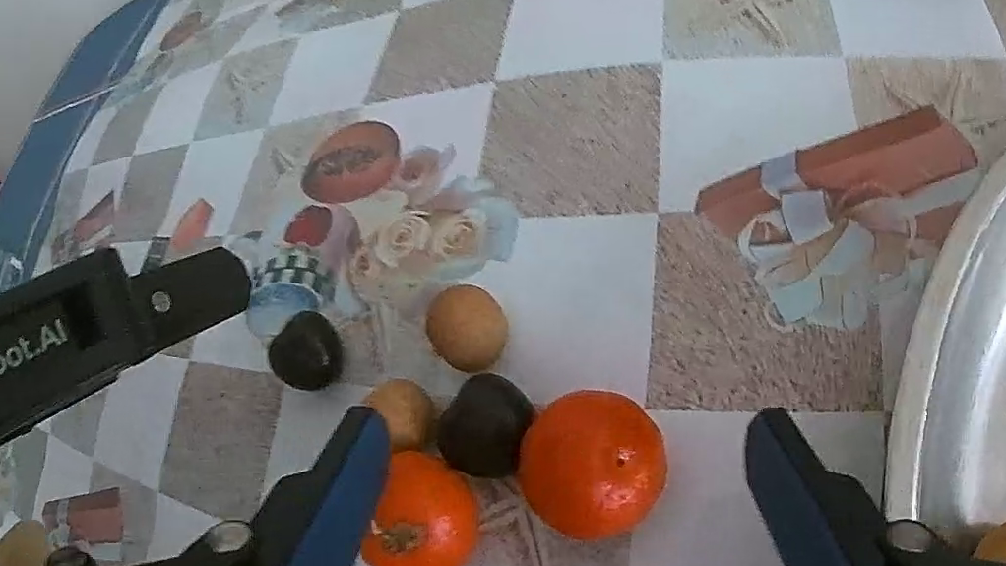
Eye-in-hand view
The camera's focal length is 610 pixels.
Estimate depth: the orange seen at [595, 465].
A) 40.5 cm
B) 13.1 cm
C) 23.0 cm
B)
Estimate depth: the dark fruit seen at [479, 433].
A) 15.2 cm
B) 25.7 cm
A)
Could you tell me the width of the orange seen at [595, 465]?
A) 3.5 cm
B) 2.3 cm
A)
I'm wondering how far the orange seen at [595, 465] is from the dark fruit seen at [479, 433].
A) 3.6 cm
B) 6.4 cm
A)
